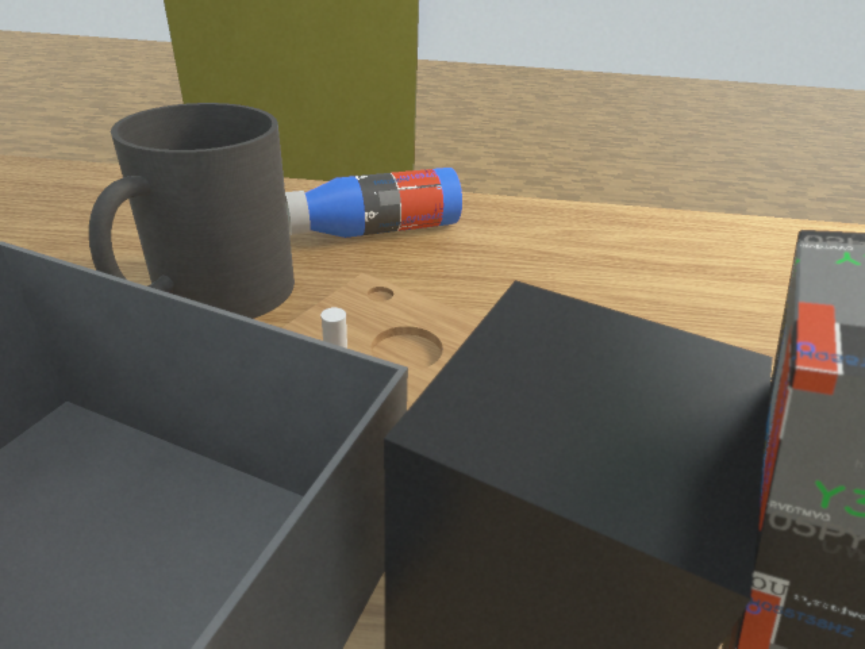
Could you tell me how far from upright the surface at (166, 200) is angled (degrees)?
0 deg
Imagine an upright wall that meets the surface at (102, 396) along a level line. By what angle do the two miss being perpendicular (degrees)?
90 deg
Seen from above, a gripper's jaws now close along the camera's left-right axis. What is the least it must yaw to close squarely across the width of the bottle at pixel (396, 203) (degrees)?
68 deg
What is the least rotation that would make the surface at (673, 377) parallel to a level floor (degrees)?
0 deg
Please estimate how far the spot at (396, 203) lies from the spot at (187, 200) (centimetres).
16 centimetres
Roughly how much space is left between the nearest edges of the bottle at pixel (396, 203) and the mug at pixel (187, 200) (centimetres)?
2 centimetres
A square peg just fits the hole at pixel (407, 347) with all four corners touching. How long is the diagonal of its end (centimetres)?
4 centimetres
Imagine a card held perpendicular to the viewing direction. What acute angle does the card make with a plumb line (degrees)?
36 deg
